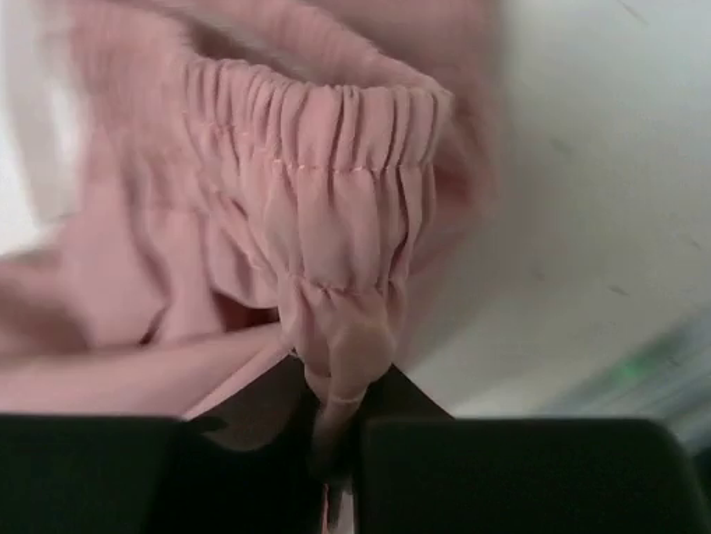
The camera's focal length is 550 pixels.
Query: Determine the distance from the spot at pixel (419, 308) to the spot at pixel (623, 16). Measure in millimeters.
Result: I'd say 132 mm.
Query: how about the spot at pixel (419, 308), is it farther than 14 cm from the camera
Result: yes
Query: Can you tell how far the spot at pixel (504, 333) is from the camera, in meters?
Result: The camera is 0.231 m from the spot at pixel (504, 333).
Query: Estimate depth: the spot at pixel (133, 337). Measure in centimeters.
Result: Somewhere near 22.1 cm.
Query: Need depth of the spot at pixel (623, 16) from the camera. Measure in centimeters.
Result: 18.0 cm from the camera.
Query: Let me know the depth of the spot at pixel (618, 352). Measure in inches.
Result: 8.7 in or so.
